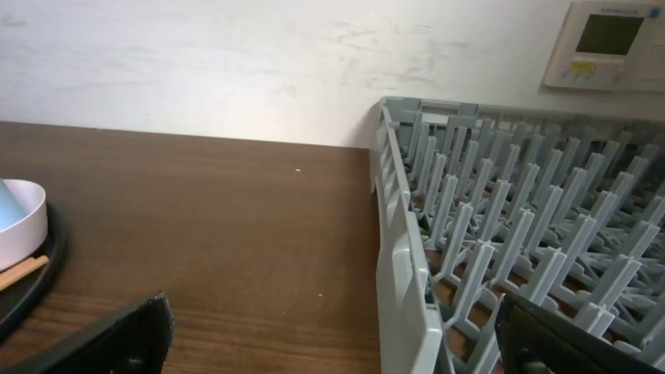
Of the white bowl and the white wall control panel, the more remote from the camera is the white wall control panel.
